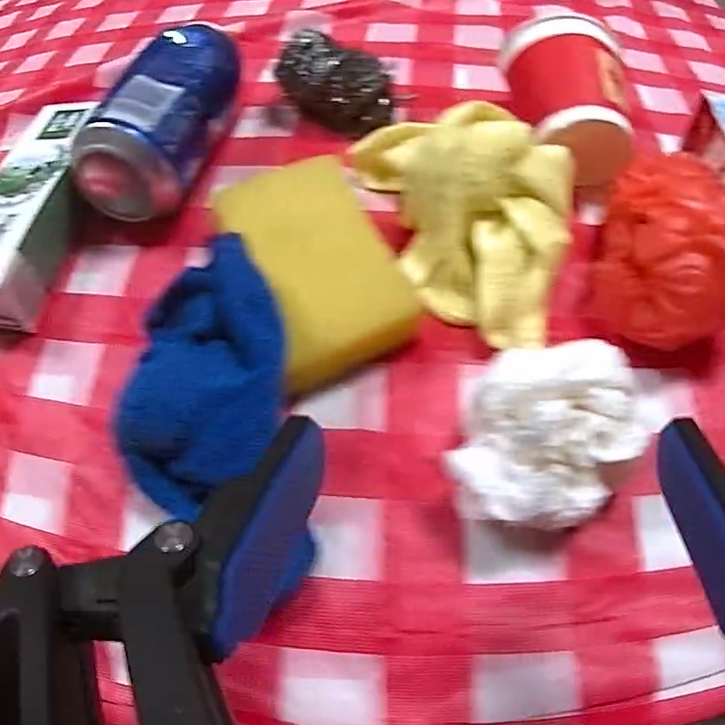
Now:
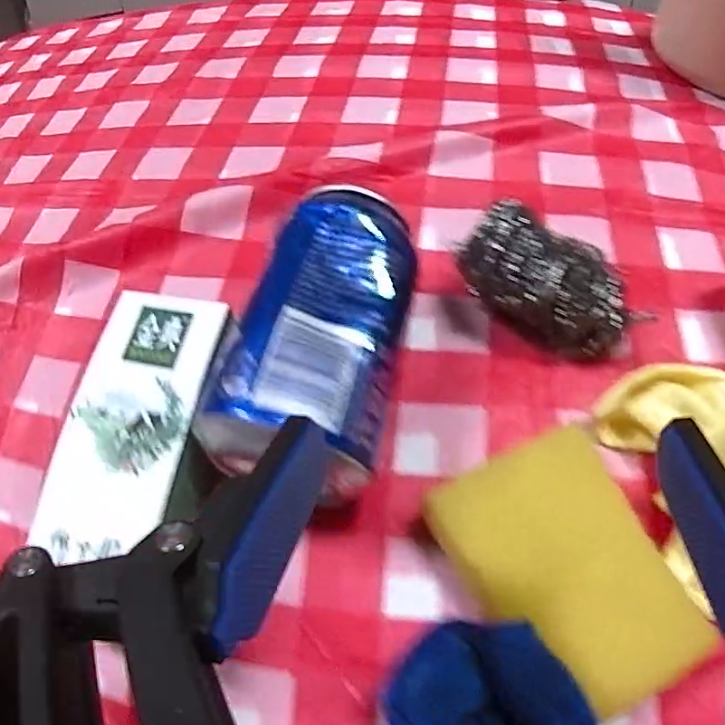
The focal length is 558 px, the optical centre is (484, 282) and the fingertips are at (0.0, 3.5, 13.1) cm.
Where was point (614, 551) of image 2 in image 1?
[335, 230]
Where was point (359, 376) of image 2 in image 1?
[173, 108]
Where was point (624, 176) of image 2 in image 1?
[437, 34]
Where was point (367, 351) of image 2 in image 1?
[181, 96]
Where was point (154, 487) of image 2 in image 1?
[36, 199]
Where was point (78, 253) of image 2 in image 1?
[20, 107]
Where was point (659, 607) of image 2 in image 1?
[368, 272]
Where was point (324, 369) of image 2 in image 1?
[149, 101]
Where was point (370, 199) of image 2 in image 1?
[207, 28]
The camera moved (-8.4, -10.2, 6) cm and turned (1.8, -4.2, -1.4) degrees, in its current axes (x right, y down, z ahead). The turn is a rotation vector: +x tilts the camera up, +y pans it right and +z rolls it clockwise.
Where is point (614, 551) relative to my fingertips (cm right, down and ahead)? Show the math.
Match in image 1: (335, 230)
Lens distortion: too large to triangulate
Depth ≈ 16.2 cm
Right of the camera ≈ 4.2 cm
Down from the camera ≈ 8.7 cm
Offset = (right, down, depth) − fingertips = (4.2, 8.7, 16.2) − (0.0, 3.5, 13.1) = (4.2, 5.2, 3.1) cm
If I closed now, would that point be between the fingertips? no
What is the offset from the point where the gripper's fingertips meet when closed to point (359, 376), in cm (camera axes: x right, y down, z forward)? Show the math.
Match in image 1: (173, 108)
Lens distortion: too large to triangulate
Depth ≈ 16.3 cm
Right of the camera ≈ -3.8 cm
Down from the camera ≈ 2.8 cm
Offset = (right, down, depth) − fingertips = (-3.8, 2.8, 16.3) − (0.0, 3.5, 13.1) = (-3.8, -0.7, 3.2) cm
If I closed now, would that point be between the fingertips? no
